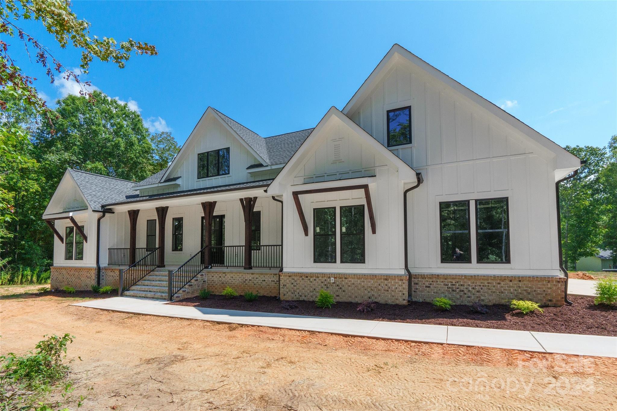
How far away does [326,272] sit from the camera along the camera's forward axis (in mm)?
10477

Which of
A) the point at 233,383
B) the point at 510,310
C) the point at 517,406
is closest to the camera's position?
the point at 517,406

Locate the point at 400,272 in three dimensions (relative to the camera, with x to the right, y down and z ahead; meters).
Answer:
(2.62, 1.90, 9.41)

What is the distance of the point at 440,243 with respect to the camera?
956 cm

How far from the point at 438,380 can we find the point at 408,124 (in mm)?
7910

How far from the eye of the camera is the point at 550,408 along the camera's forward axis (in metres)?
3.65

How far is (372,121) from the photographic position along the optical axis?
1105 cm

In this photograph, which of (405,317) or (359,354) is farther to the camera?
(405,317)

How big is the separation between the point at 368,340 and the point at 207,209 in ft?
30.5

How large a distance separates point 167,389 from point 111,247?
49.6 ft

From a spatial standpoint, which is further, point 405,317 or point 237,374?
point 405,317

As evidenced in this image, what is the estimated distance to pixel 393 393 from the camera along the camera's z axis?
4121 mm

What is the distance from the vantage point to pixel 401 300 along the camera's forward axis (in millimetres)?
9320

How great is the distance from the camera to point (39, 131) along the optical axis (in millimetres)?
30141

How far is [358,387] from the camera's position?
4.38 metres

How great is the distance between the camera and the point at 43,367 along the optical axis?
15.4 ft

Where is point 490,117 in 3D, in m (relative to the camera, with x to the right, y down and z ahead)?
(5.10, -2.46, 9.26)

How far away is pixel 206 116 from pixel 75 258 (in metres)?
10.2

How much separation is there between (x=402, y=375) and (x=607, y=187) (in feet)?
133

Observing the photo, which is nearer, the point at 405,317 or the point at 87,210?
the point at 405,317

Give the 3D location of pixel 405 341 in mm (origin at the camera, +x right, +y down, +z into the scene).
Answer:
(1875, 2650, 6410)

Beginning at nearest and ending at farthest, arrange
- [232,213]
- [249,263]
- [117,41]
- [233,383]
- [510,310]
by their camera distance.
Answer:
[233,383], [117,41], [510,310], [249,263], [232,213]

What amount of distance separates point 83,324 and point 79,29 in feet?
25.3
